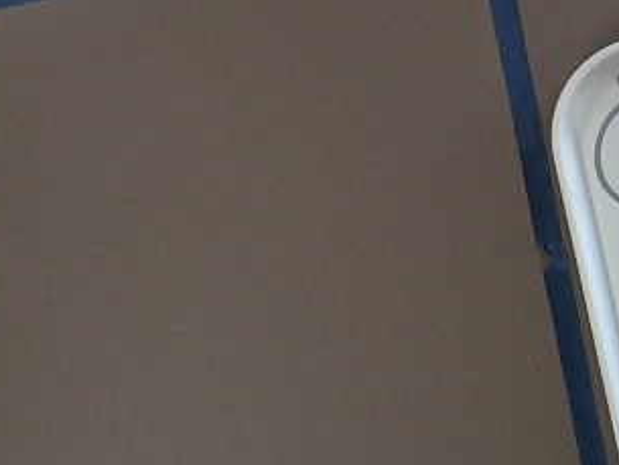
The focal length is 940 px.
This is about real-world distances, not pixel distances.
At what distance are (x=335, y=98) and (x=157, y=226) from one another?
83 millimetres

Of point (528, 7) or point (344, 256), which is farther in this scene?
point (344, 256)

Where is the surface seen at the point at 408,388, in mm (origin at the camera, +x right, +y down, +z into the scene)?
(38, 59, 358)

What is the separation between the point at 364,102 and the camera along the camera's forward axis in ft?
1.141

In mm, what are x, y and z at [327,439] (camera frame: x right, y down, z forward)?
(7, 79, 366)

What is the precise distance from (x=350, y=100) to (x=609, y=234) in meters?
0.108

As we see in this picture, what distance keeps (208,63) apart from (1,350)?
0.137m

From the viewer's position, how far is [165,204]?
365mm

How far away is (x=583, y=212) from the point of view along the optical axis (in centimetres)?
33.2

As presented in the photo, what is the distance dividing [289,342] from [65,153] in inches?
4.33

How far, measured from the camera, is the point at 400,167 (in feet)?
1.143

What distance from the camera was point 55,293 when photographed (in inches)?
14.84

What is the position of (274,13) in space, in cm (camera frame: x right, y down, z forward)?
(-1.3, -8.1, 34.9)

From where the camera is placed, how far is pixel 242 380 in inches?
14.52

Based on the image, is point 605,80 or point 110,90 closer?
point 605,80

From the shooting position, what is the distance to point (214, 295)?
14.43 inches

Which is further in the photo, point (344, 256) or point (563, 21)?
point (344, 256)

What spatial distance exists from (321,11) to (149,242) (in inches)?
4.28

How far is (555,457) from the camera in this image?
352 mm

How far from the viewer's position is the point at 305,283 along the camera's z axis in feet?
1.181

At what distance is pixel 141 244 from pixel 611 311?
0.178 metres
